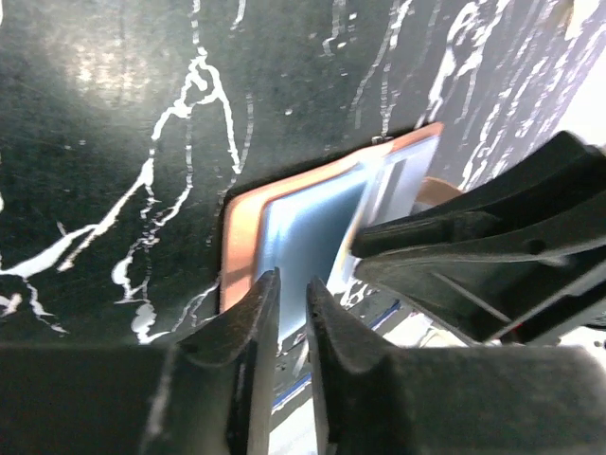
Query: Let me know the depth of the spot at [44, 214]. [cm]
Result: 8.5 centimeters.
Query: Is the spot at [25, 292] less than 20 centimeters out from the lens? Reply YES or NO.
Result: YES.
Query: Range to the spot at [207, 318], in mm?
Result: 158 millimeters.
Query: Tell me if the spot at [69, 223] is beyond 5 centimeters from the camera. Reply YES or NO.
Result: YES.
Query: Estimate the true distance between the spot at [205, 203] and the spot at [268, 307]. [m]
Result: 0.041 meters.
